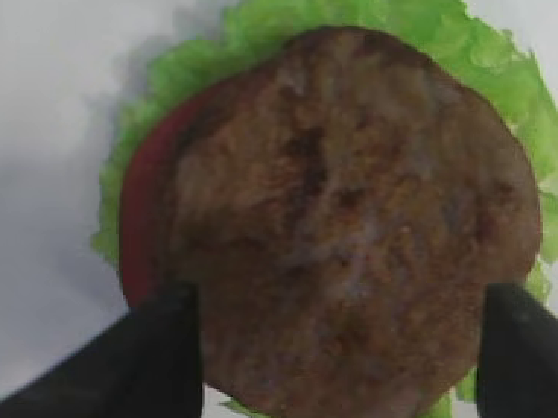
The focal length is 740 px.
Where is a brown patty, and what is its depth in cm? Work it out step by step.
Location: (350, 193)
Edges: (240, 400), (435, 65)
Apparent span = √((435 − 240)² + (400 − 65)²) = 388 px
Physical span ≈ 8.9 cm
Depth = focal length × physical span / apparent span = 740 × 8.9 / 388 = 17.0 cm
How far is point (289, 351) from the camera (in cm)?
16.9
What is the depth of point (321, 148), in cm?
16.5
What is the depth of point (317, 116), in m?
0.164
